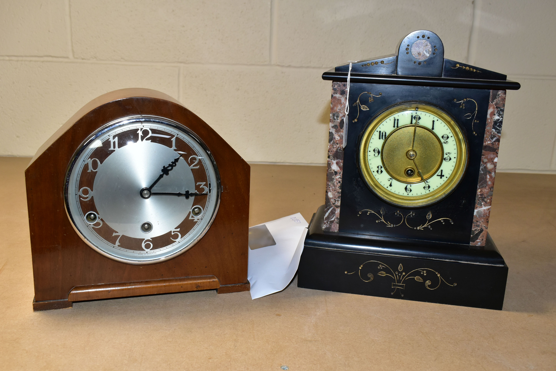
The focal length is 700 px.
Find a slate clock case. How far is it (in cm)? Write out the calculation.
Position in the image: (411, 181)
Endpoints: (398, 297), (425, 30)
Span in the image = sqrt((425 - 398)^2 + (297 - 30)^2) = 268 px
Real span ≈ 33.2 cm
Depth = focal length * real span / span in the image = 700 * 33.2 / 268 = 86.7 cm
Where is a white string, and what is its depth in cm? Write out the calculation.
Position in the image: (347, 106)
Endpoints: (344, 147), (351, 60)
Span in the image = sqrt((351 - 344)^2 + (147 - 60)^2) = 87 px
Real span ≈ 10.7 cm
Depth = focal length * real span / span in the image = 700 * 10.7 / 87 = 86.1 cm
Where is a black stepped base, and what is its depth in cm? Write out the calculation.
Position in the image: (402, 268)
Endpoints: (302, 255), (504, 280)
Span in the image = sqrt((504 - 302)^2 + (280 - 255)^2) = 204 px
Real span ≈ 25.3 cm
Depth = focal length * real span / span in the image = 700 * 25.3 / 204 = 86.8 cm
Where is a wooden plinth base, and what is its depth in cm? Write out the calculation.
Position in the image: (139, 290)
Endpoints: (33, 300), (248, 283)
Span in the image = sqrt((248 - 33)^2 + (300 - 283)^2) = 216 px
Real span ≈ 25.4 cm
Depth = focal length * real span / span in the image = 700 * 25.4 / 216 = 82.3 cm
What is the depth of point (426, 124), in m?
0.85
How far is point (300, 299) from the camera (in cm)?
86.4
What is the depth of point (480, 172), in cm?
86.1
